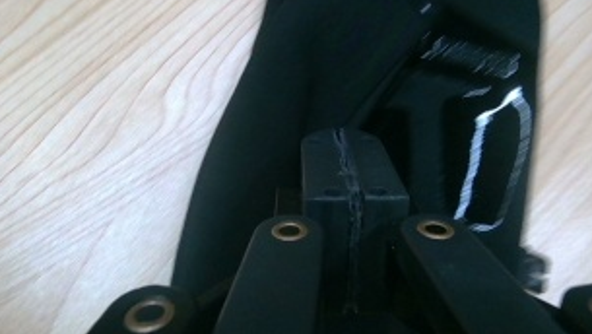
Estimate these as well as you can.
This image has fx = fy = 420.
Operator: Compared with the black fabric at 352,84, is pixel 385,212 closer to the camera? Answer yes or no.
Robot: yes
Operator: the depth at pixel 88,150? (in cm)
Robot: 14.0 centimetres
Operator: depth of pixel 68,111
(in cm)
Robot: 14.5 centimetres
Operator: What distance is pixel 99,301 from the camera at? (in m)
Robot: 0.124 metres
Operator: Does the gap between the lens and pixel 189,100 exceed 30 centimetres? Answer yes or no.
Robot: no
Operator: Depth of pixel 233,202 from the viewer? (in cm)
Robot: 12.1 centimetres
